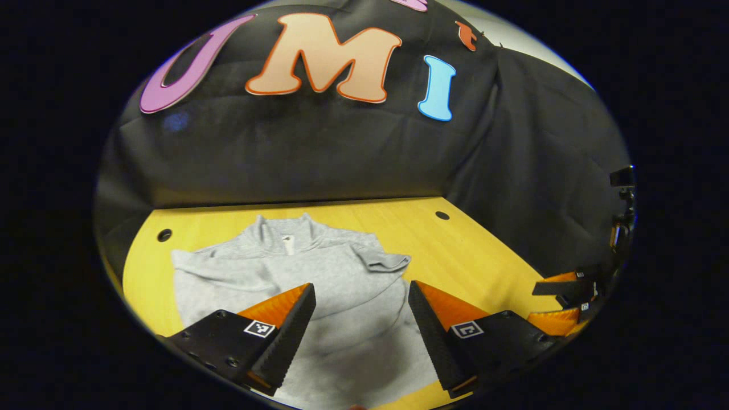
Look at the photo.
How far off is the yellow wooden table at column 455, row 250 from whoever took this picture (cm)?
42.0 centimetres
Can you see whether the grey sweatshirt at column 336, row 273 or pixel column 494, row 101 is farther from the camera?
Pixel column 494, row 101
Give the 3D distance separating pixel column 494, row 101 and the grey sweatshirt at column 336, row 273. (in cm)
87.5 centimetres
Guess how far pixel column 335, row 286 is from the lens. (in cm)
27.5 centimetres
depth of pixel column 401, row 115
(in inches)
16.9 inches
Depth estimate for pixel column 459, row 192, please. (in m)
0.696 metres
